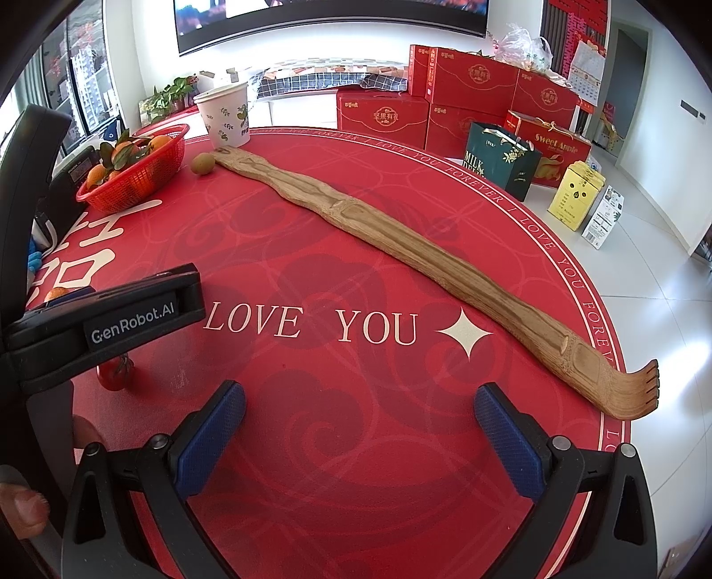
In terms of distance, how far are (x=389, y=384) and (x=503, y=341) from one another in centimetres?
6.5

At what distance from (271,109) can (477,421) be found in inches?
64.62

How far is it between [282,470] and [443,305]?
0.112 m

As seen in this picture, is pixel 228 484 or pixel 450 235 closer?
pixel 228 484

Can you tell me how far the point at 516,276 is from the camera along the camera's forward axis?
155 mm

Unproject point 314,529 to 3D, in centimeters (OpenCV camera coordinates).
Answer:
(-1.7, 8.8, 8.0)

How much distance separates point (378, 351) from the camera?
12.7 cm

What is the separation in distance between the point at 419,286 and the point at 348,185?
0.116m

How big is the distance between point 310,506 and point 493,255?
175 mm

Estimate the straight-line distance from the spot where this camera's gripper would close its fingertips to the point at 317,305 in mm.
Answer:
44

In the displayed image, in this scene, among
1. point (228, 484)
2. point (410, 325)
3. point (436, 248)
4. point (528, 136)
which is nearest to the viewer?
point (228, 484)

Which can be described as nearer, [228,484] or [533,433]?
[533,433]

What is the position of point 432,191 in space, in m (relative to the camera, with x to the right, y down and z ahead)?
(0.062, -0.095, 0.210)

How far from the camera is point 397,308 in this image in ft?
0.461

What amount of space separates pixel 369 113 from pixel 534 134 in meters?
0.749

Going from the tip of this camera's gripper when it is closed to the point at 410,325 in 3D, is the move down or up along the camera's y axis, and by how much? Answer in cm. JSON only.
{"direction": "up", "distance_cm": 2.6}

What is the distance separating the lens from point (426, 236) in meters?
0.174

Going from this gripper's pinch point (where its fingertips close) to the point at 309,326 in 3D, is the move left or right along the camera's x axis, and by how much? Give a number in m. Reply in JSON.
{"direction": "left", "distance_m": 0.026}

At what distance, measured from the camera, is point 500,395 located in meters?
0.093

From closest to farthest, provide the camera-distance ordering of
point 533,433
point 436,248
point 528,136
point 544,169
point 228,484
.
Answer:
point 533,433, point 228,484, point 436,248, point 528,136, point 544,169

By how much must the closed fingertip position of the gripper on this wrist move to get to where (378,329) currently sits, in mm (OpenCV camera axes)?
(9, -24, 4)

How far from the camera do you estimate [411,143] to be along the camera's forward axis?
1117 mm

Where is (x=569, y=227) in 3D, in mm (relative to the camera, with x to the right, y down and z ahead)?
(911, -335, 896)

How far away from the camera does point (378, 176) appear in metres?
0.222

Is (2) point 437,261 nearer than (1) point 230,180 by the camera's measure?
Yes

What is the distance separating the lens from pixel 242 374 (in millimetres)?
118

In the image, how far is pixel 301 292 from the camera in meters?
0.147
